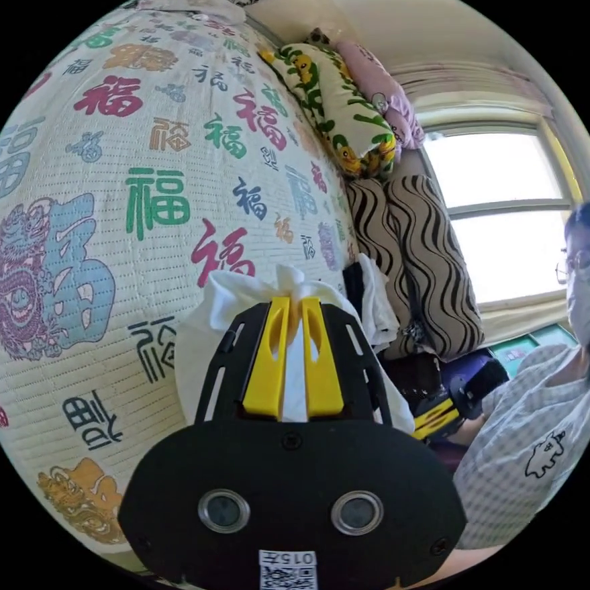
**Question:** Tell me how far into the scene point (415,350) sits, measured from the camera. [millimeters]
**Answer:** 893 millimeters.

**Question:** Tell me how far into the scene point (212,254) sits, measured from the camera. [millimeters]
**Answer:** 248 millimeters.

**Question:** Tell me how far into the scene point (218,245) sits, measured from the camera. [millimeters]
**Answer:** 257 millimeters.

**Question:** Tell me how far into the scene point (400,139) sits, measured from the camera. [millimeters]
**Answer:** 684 millimeters.

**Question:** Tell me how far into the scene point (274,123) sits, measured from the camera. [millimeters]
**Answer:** 415 millimeters.

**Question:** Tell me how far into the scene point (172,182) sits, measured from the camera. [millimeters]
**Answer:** 199 millimeters.

